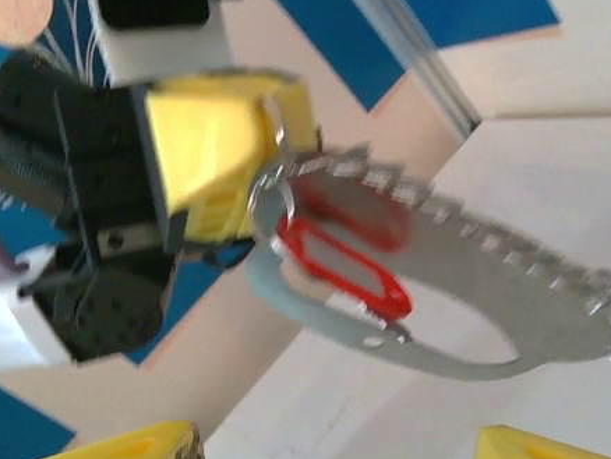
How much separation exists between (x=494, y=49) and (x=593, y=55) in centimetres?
15.2

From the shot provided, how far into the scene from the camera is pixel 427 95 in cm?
91.2

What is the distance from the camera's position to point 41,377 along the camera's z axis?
74.5cm

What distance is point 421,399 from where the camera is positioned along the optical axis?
55.8 centimetres

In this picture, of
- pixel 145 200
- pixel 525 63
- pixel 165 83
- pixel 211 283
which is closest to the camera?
pixel 165 83

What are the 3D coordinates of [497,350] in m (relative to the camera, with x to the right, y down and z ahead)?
(0.192, 0.121, 0.534)

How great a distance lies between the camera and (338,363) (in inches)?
27.62

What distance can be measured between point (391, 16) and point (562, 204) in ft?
1.340

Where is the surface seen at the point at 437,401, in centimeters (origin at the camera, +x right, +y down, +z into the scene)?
(13.4, 17.4, 54.3)

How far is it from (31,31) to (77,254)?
499mm

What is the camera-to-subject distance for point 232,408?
865mm

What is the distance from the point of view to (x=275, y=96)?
0.494ft

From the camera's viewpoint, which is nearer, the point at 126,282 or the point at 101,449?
the point at 101,449

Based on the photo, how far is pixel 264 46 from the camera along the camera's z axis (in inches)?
31.49

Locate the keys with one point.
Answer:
(342, 261)

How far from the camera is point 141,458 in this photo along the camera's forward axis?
77 mm

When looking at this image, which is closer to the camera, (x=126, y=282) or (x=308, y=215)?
(x=308, y=215)

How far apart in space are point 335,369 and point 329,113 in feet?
1.281

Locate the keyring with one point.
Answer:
[515,322]
